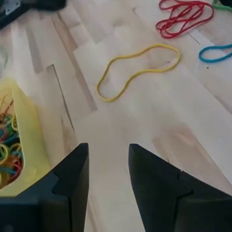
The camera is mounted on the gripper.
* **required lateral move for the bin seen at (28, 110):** left
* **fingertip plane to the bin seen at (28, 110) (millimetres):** 214
